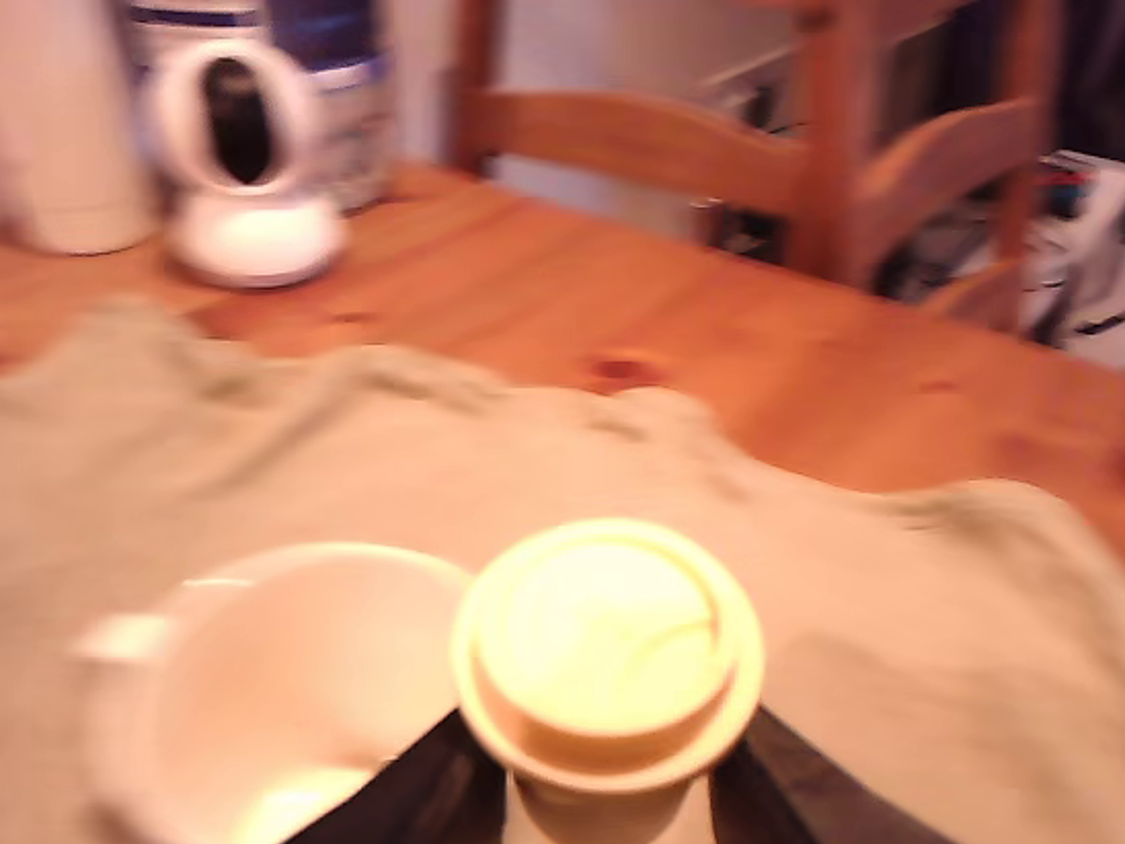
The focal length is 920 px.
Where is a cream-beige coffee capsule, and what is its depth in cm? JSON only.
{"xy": [604, 654], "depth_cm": 10.6}
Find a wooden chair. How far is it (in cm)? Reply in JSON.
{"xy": [764, 142], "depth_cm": 64.7}
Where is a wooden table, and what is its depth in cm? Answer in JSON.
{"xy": [723, 329], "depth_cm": 48.6}
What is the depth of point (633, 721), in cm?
9.9
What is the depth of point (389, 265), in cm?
53.2
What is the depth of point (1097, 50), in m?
2.20
